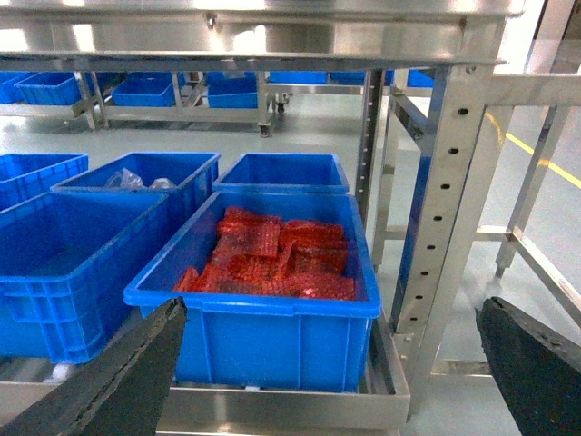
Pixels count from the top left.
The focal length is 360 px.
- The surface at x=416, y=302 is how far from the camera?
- Approximately 59.1cm.
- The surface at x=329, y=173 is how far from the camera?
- Approximately 132.0cm.
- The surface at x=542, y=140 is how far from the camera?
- Approximately 110.8cm.
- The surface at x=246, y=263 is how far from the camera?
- Approximately 73.3cm.
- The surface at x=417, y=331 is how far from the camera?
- Approximately 62.8cm.
